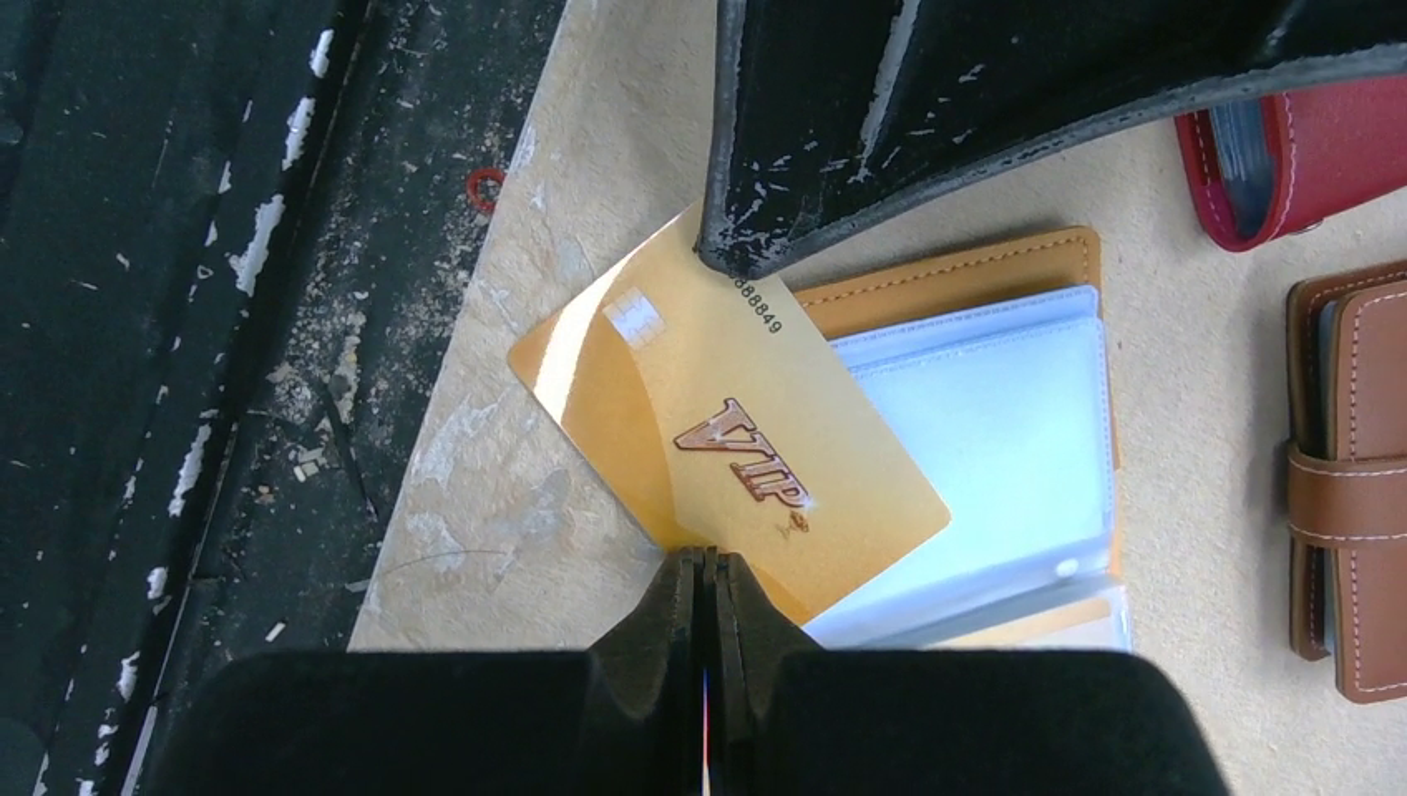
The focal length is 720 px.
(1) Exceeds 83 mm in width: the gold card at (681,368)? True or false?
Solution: False
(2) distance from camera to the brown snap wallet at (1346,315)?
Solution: 156 mm
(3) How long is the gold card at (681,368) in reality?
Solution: 85 mm
